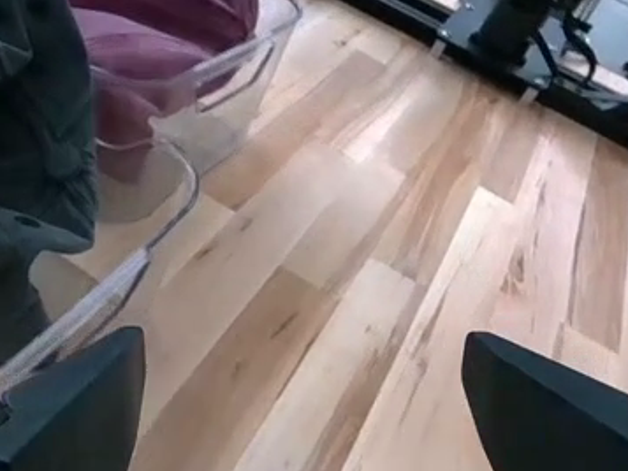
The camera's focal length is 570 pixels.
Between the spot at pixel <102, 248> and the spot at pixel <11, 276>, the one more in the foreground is the spot at pixel <11, 276>.
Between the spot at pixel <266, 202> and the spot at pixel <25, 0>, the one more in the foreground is the spot at pixel <25, 0>.
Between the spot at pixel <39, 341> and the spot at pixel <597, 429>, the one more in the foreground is the spot at pixel <597, 429>.
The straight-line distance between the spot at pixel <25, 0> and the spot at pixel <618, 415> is 25.1 centimetres.
